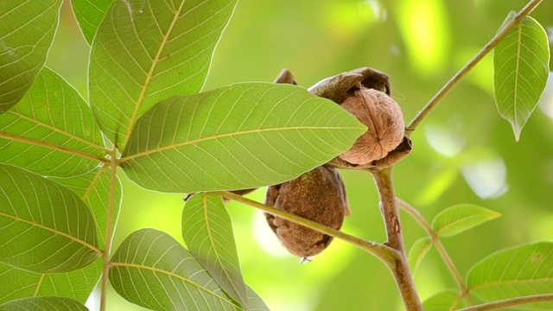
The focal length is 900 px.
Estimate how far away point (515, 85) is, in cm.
43.6
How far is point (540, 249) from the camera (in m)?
0.453
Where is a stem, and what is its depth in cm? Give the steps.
Location: (319, 227)
Edges: (215, 191), (398, 257)
Size in the image = √((398 - 215)² + (257 - 191)²) = 195 px
Actual size ≈ 8.6 cm
Depth = focal length · actual size / size in the image = 900 · 8.6 / 195 = 39.7 cm
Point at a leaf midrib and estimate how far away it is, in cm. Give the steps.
Location: (223, 136)
Edges: (119, 161), (358, 128)
Size in the image = √((358 - 119)² + (161 - 128)²) = 241 px
Actual size ≈ 9.3 cm
Depth = focal length · actual size / size in the image = 900 · 9.3 / 241 = 34.7 cm
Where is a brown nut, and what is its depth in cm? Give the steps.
Location: (308, 206)
Edges: (287, 249), (331, 168)
Size in the image = √((331 - 287)² + (249 - 168)²) = 92 px
Actual size ≈ 4.4 cm
Depth = focal length · actual size / size in the image = 900 · 4.4 / 92 = 43.0 cm
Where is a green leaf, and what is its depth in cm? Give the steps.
Location: (237, 138)
Edges: (123, 154), (359, 123)
Size in the image = √((359 - 123)² + (154 - 123)²) = 238 px
Actual size ≈ 8.9 cm
Depth = focal length · actual size / size in the image = 900 · 8.9 / 238 = 33.7 cm
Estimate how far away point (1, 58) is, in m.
0.325
